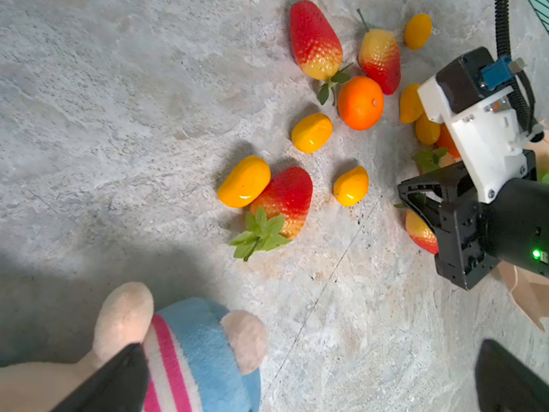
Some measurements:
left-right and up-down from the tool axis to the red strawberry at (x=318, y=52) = 4 mm right and 37 mm up
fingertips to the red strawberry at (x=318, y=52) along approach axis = 204 mm
